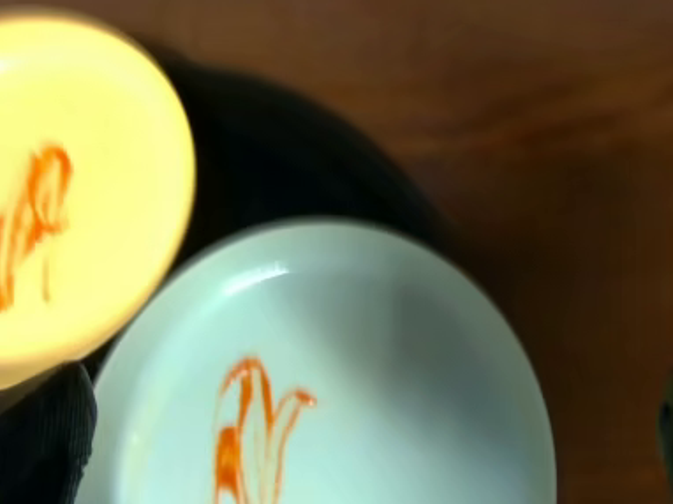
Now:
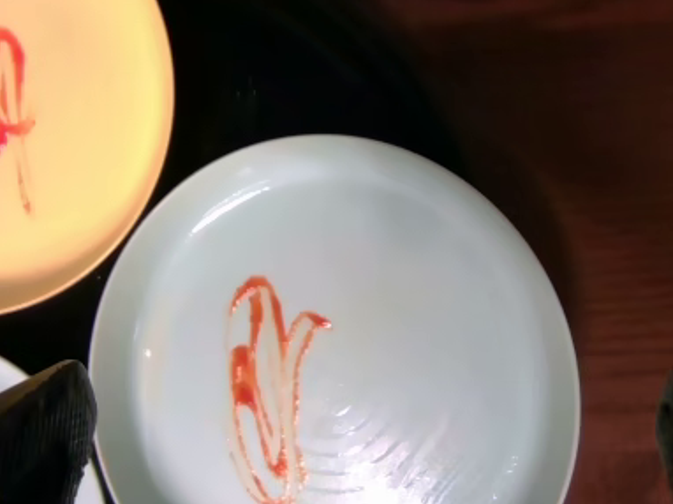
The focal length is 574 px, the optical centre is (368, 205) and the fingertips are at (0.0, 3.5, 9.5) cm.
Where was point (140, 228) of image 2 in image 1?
[146, 310]
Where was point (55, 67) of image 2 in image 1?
[96, 178]
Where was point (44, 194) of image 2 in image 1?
[64, 286]
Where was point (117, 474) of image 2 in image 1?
out of view
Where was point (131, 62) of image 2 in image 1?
[160, 173]
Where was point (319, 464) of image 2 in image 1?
out of view
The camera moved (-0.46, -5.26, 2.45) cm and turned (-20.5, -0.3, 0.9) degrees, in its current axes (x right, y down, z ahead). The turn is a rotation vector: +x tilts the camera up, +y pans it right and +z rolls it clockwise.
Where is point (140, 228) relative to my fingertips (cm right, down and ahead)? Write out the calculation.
Same point in image 1: (146, 310)
Lens distortion: small
Without the rotation = (146, 310) rotated by (20.5, 0.3, -0.9) degrees = (150, 106)
Shift in y = 106 - 228 = -122 px
Pixels from centre = 106 - 205 = -99 px
Depth = (focal length * move down - pixels from centre * move ahead) / shift = (574 * (-5.26) - (-99) * 2.45) / (-122) = (-3019.24 - (-242.55)) / (-122) = -2776.69 / (-122) = 22.8 cm
Right of the camera = (x - centre x) * depth / focal length = (140 - 368) * 22.8 / 574 = -9.1 cm
Down from the camera = (y - centre y) * depth / focal length = (228 - 205) * 22.8 / 574 = 0.9 cm
From the fingertips = (right, down, depth) - fingertips = (-9.1, 0.9, 22.8) - (0.0, 3.5, 9.5) = (-9.1, -2.6, 13.3) cm
Between the fingers? no
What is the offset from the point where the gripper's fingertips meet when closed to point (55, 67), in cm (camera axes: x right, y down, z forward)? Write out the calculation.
Same point in image 1: (96, 178)
Lens distortion: small
Without the rotation = (96, 178) rotated by (20.5, 0.3, -0.9) degrees = (75, -36)
Shift in y = -36 - 67 = -103 px
Pixels from centre = -36 - 205 = -241 px
Depth = (focal length * move down - pixels from centre * move ahead) / shift = (574 * (-5.26) - (-241) * 2.45) / (-103) = (-3019.24 - (-590.45)) / (-103) = -2428.79 / (-103) = 23.6 cm
Right of the camera = (x - centre x) * depth / focal length = (55 - 368) * 23.6 / 574 = -12.9 cm
Down from the camera = (y - centre y) * depth / focal length = (67 - 205) * 23.6 / 574 = -5.7 cm
From the fingertips = (right, down, depth) - fingertips = (-12.9, -5.7, 23.6) - (0.0, 3.5, 9.5) = (-12.9, -9.2, 14.1) cm
Between the fingers? no
